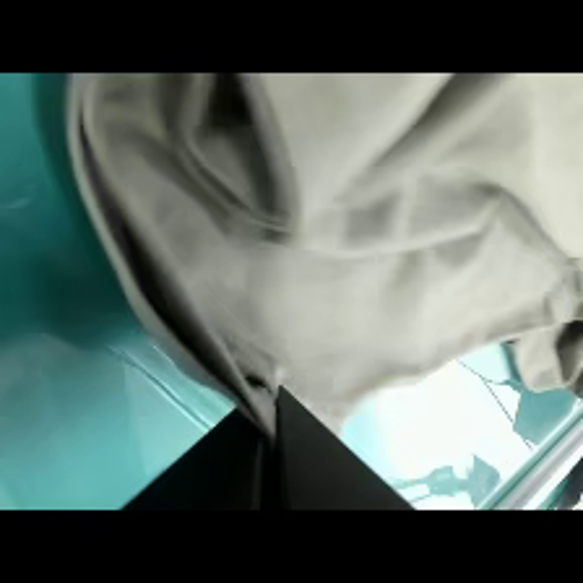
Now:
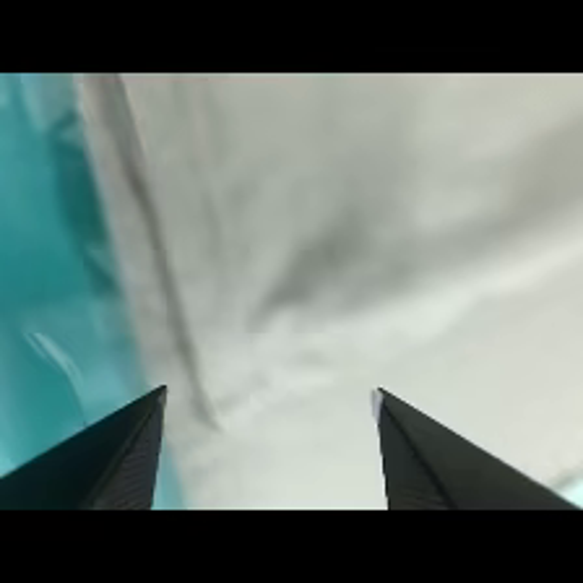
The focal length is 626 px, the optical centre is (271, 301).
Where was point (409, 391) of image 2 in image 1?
[404, 270]
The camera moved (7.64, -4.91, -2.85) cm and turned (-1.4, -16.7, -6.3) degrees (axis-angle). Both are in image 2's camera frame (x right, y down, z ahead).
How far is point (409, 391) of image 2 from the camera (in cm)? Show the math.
Same point in image 1: (404, 270)
Lens distortion: small
Corrected for the turn = (404, 270) rotated by (1.4, 16.7, 6.3) degrees = (618, 277)
Parallax in x = 618 - 409 = 209 px
Pixels from centre = 618 - 271 = 347 px
Depth = (focal length * move right - pixels from centre * move ahead) / parallax = (626 * 7.64 - 347 * (-2.85)) / 209 = (4782.64 - (-988.95)) / 209 = 5771.59 / 209 = 27.6 cm
